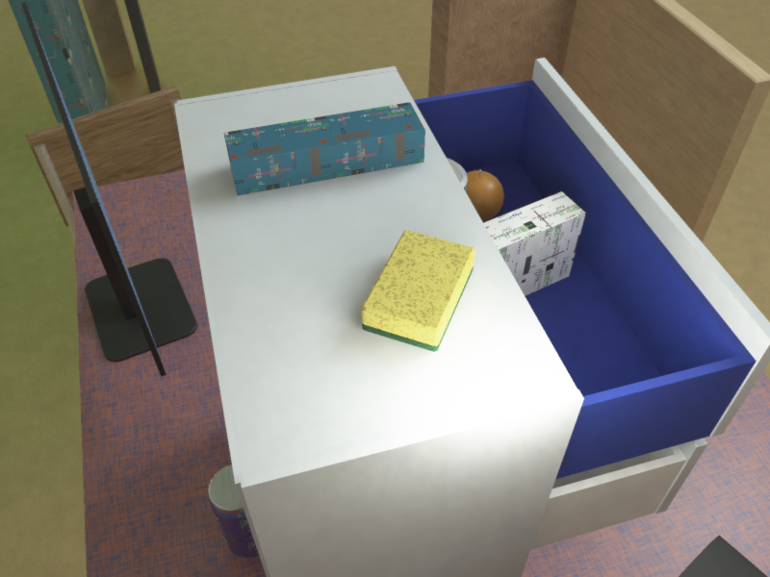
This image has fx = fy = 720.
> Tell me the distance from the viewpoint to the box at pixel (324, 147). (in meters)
About 0.63 meters.
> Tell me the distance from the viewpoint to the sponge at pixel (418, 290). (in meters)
About 0.53 meters.
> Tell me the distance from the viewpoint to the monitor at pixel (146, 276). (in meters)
About 1.40 meters.
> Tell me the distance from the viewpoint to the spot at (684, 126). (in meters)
About 1.91 meters.
